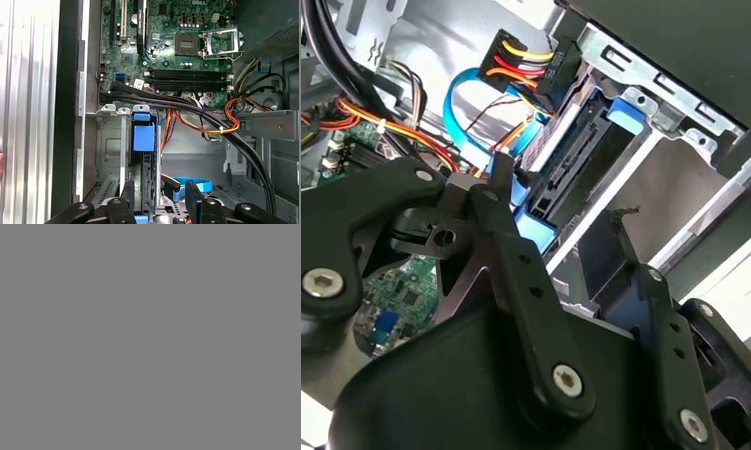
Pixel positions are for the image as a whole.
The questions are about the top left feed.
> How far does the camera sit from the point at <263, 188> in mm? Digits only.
253
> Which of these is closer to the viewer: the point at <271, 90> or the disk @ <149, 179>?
disk @ <149, 179>
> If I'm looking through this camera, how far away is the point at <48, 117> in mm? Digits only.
344
